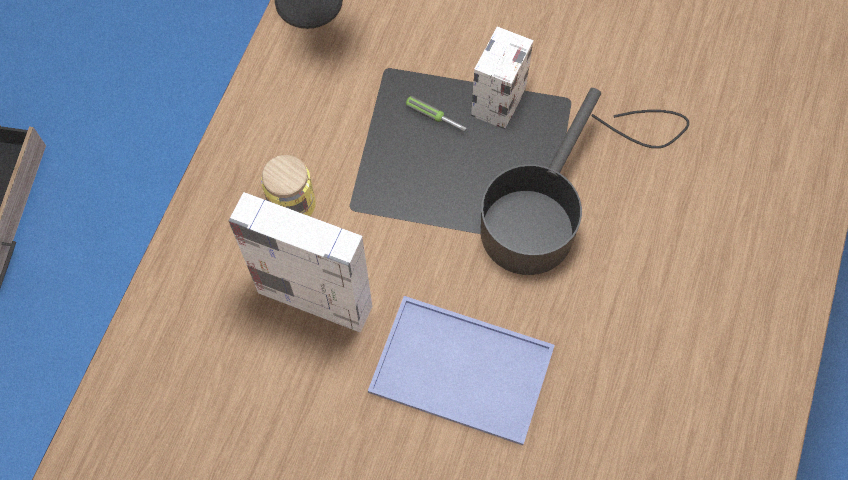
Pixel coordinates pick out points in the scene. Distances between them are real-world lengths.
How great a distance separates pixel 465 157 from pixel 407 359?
399 mm

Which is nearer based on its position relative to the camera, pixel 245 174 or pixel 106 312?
pixel 245 174

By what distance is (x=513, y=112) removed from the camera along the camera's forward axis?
1958mm

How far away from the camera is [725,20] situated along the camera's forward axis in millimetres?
2046

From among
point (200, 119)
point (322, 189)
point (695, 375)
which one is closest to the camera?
point (695, 375)

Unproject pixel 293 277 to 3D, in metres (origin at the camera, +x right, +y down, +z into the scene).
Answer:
(-0.206, 0.059, 1.666)

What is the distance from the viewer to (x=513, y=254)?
175.9cm

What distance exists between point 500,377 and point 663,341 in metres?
0.285

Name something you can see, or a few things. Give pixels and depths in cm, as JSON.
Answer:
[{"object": "box", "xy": [501, 77], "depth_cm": 180.9}, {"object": "screwdriver", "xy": [430, 112], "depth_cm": 194.1}]

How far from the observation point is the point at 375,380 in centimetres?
174.4

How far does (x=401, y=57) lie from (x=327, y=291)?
0.568 meters

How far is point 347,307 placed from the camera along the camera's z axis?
5.559 feet

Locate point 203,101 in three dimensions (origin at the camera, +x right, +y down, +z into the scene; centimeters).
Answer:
(-63.0, -39.6, 300.9)

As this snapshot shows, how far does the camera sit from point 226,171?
6.292 ft

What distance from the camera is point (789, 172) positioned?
1.911 m

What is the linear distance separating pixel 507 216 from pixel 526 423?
1.234 feet

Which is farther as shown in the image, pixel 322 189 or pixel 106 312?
pixel 106 312

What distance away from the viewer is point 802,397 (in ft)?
5.713
